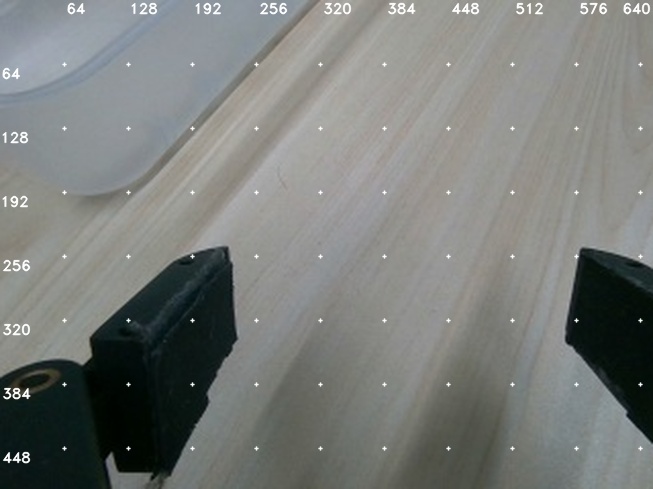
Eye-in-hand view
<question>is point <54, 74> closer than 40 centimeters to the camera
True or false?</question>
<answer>true</answer>
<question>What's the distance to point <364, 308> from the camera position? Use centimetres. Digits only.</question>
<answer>13.5</answer>
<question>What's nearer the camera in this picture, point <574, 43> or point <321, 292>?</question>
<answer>point <321, 292></answer>
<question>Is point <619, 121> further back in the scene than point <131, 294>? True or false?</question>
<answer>true</answer>
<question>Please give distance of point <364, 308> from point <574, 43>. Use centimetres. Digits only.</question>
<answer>15.9</answer>
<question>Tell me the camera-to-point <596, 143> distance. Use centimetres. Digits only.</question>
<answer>16.1</answer>
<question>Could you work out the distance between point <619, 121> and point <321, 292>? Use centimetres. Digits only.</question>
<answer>13.7</answer>
